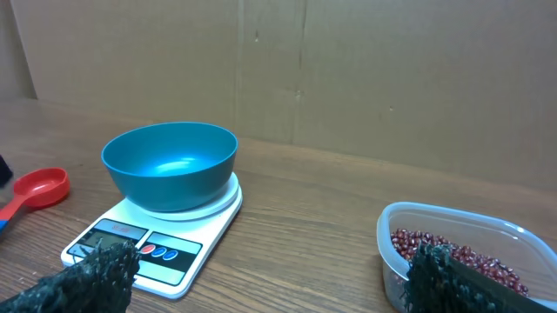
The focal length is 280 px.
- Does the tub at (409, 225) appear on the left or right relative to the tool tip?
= right
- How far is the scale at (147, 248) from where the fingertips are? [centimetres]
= 27.3
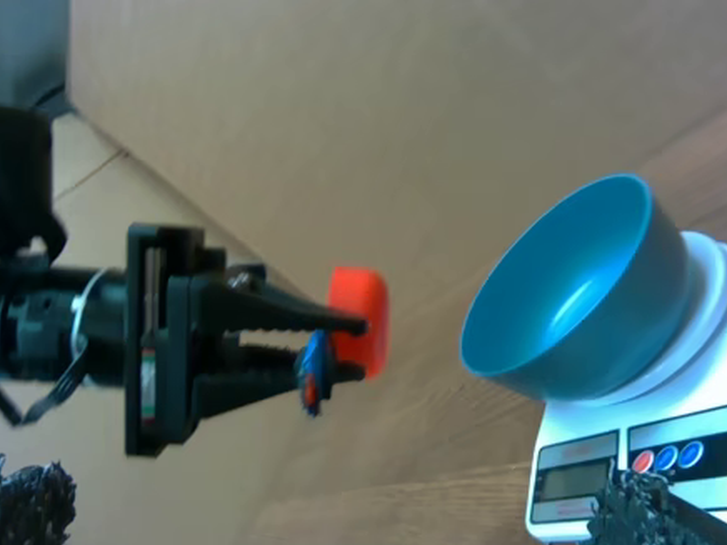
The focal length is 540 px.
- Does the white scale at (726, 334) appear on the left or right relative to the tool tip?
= right
